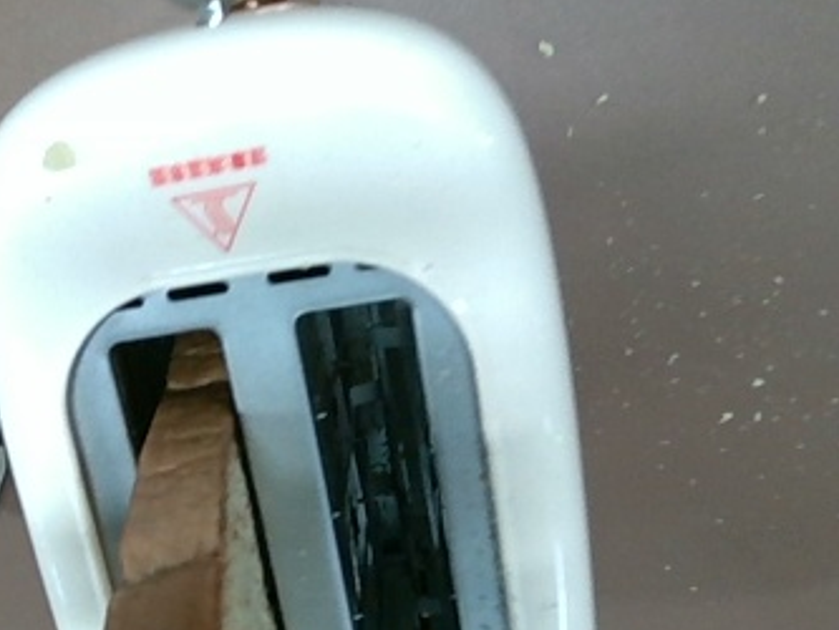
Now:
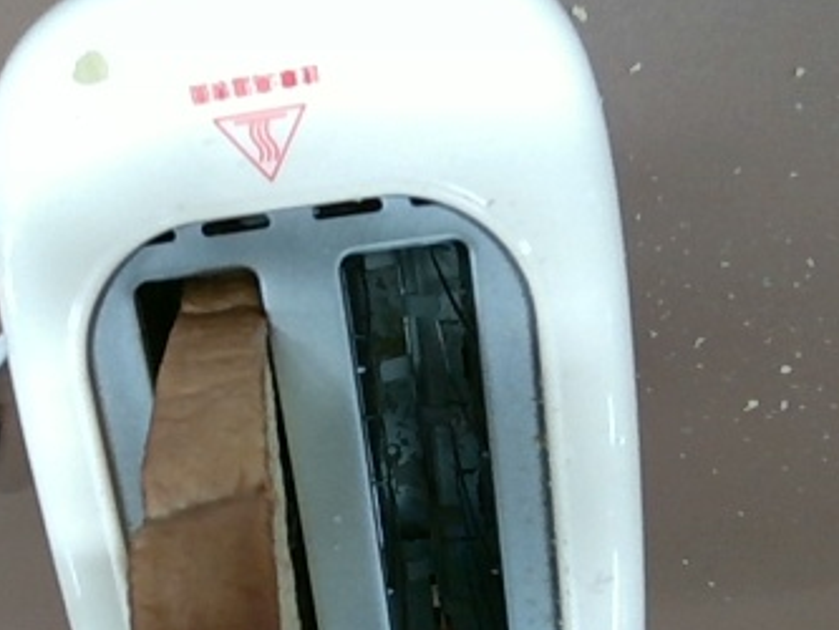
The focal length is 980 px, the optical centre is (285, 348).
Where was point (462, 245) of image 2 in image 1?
[405, 303]
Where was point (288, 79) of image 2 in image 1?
[238, 160]
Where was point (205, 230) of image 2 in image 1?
[169, 296]
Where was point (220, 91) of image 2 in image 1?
[177, 173]
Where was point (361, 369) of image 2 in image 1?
[320, 415]
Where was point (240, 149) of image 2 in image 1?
[197, 225]
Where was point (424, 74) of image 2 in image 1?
[363, 152]
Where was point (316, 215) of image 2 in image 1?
[270, 280]
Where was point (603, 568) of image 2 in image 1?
[548, 595]
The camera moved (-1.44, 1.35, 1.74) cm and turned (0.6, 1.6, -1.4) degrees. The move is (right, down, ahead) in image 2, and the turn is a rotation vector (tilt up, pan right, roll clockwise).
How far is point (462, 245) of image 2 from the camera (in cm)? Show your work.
Same point in image 1: (405, 303)
Lens distortion: small
Without the rotation = (405, 303) rotated by (-0.6, -1.6, 1.4) degrees = (378, 316)
Disparity in x = 378 - 462 = -84 px
Pixels from centre = 378 - 285 = 93 px
Depth = (focal length * move right - pixels from centre * move ahead) / disparity = (980 * (-1.44) - 93 * 1.74) / (-84) = (-1411.2 - 161.82) / (-84) = -1573.02 / (-84) = 18.7 cm
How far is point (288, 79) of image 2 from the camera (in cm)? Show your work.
Same point in image 1: (238, 160)
Lens distortion: small
Without the rotation = (238, 160) rotated by (-0.6, -1.6, 1.4) degrees = (215, 169)
Disparity in y = 169 - 79 = 90 px
Pixels from centre = 169 - 348 = -179 px
Depth = (focal length * move down - pixels from centre * move ahead) / disparity = (980 * 1.35 - (-179) * 1.74) / 90 = (1323 - (-311.46)) / 90 = 1634.46 / 90 = 18.2 cm
